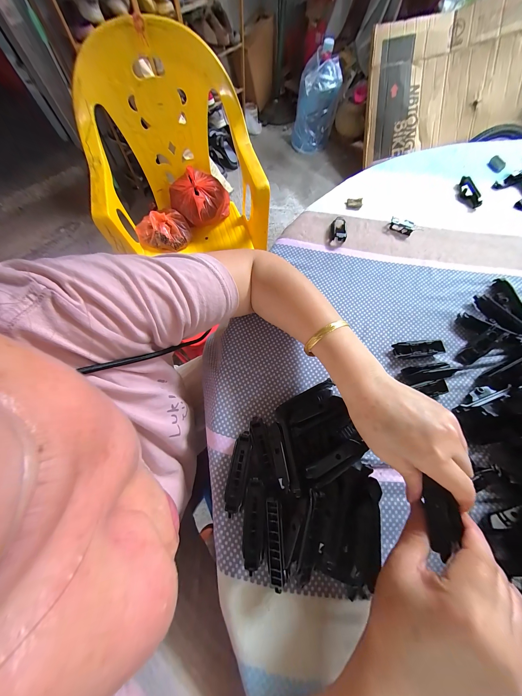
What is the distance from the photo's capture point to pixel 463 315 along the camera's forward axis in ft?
1.04

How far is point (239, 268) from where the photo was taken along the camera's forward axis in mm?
279

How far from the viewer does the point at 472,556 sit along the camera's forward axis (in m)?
0.16

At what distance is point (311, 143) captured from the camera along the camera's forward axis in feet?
5.85

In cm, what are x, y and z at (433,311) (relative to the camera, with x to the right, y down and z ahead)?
(26.0, -5.5, 33.8)

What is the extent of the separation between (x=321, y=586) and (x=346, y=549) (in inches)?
2.50

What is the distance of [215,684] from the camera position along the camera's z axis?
236mm

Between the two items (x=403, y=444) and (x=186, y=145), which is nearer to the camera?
(x=403, y=444)

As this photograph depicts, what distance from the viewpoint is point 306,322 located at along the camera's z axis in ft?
0.80

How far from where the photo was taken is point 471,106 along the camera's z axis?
4.537ft

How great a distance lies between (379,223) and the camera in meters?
0.39

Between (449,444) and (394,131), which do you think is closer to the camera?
(449,444)

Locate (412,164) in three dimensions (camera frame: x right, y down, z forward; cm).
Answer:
(29.5, -35.8, 43.7)

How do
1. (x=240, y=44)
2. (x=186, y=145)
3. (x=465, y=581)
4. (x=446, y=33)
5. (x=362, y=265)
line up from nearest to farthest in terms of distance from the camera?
(x=465, y=581) → (x=362, y=265) → (x=186, y=145) → (x=446, y=33) → (x=240, y=44)

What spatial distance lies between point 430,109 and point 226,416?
2.25 metres

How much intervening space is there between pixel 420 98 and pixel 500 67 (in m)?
0.44

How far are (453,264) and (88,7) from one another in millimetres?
1998

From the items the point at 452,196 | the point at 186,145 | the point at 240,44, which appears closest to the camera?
the point at 452,196

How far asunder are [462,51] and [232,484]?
2.54 m

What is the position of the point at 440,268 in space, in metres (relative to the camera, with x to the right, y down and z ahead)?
(0.291, -0.128, 0.363)

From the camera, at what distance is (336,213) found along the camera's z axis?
402 mm

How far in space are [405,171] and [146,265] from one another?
1.689 feet
